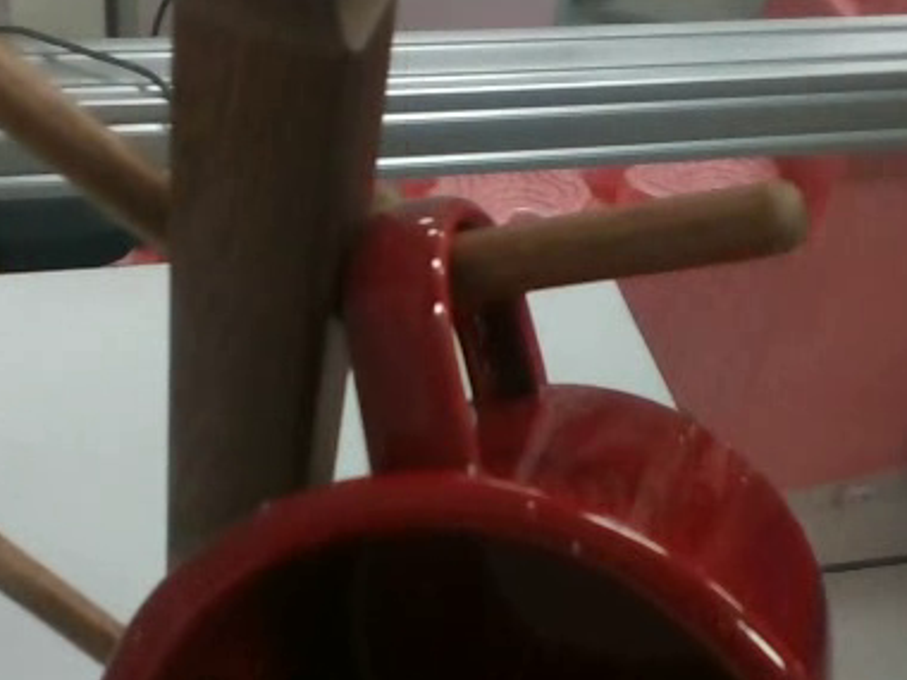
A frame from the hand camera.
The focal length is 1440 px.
<question>What depth does the camera see the peg at (633, 237) at? Answer in cm.</question>
<answer>17.8 centimetres.</answer>
<question>Need to know how long the peg at (633, 237) is before moving on. Answer in cm.</question>
<answer>4.4 centimetres.</answer>
